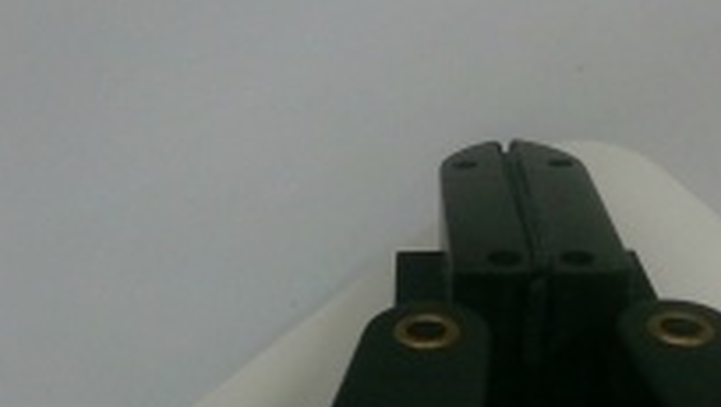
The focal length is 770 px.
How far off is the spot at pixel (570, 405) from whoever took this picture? 84 mm
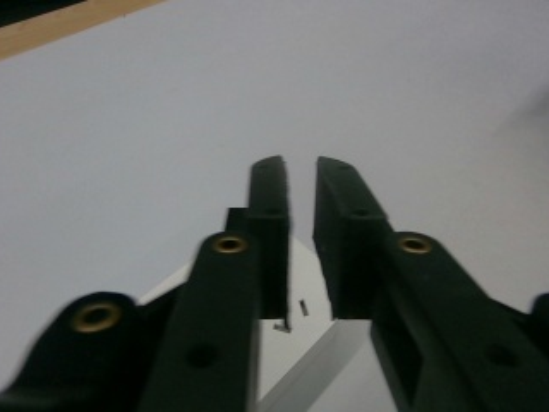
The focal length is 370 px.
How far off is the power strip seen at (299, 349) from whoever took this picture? 157 mm
